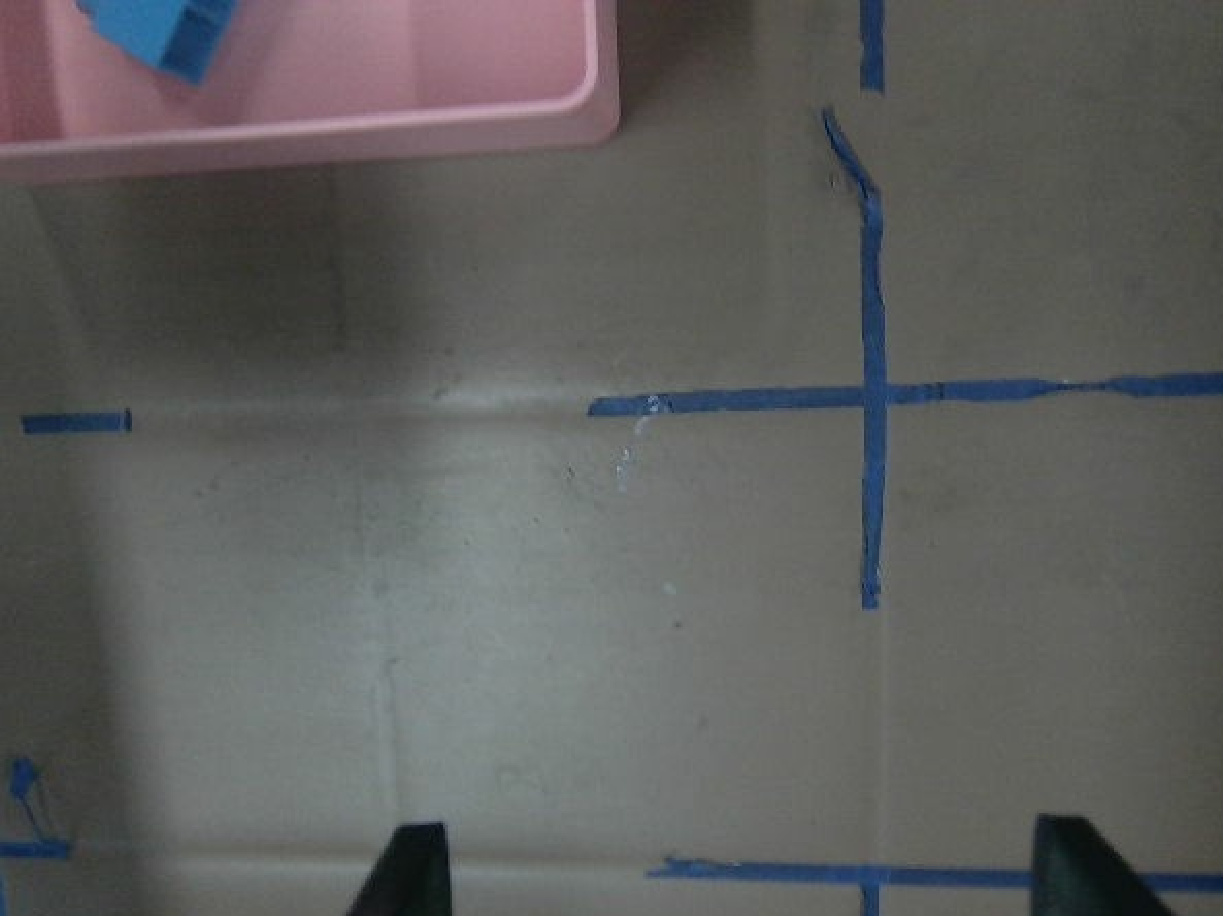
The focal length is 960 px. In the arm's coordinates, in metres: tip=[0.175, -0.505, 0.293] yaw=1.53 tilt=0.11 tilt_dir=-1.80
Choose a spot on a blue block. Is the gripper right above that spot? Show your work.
Blue block: at (176, 36)
Spot straight below the gripper: (765, 566)
Error right in the picture ~ -0.250 m
Error up in the picture ~ 0.243 m
Picture right, in the arm's axes = (cos(yaw), sin(yaw)) = (cos(1.53), sin(1.53)) = (0.041, 0.999)
Picture up, in the arm's axes = (-sin(yaw), cos(yaw)) = (-0.999, 0.041)
Move = error right * picture right + error up * picture up = -0.250 * (0.041, 0.999) + 0.243 * (-0.999, 0.041) = (-0.253, -0.240) m
Goal = tip + move = (0.175, -0.505) + (-0.253, -0.240) = (-0.078, -0.745) m
Length of the move = sqrt((-0.253)**2 + (-0.240)**2) = 0.349 m
Lined up (within 0.02 m)? 0.349 >= 0.02, so no
